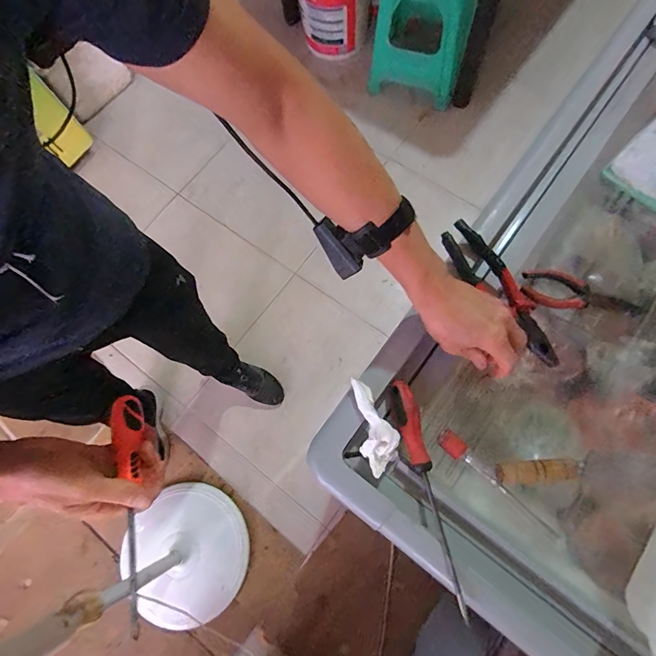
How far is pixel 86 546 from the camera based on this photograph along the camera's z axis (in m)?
1.17

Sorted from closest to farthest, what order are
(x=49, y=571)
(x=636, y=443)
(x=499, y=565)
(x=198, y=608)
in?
(x=499, y=565) < (x=636, y=443) < (x=198, y=608) < (x=49, y=571)

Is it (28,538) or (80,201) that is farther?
(28,538)

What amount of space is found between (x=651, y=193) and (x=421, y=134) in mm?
1304

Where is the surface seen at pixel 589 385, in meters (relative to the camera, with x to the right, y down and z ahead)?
(0.423, 0.093, 0.640)

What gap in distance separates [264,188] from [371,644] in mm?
1458

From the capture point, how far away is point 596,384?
0.64 meters

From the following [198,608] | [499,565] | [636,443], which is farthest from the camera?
[198,608]

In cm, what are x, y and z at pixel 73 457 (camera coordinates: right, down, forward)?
(-24.1, 12.3, 37.5)

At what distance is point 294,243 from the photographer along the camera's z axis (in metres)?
1.45

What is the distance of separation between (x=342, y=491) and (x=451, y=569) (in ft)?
0.45

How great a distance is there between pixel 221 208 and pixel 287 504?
106.3 cm

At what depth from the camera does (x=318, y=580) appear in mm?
1132

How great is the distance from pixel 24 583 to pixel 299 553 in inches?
30.66

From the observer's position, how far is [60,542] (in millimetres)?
1165

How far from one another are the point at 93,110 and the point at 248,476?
4.941 feet

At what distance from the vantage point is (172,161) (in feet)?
5.01

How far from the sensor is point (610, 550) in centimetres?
55.2

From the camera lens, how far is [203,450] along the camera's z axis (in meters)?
1.23

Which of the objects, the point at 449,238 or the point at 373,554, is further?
the point at 373,554

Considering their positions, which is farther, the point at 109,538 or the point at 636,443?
the point at 109,538

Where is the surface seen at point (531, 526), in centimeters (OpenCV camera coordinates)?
(31.2, 30.4, 60.6)

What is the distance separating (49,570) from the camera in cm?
113.0
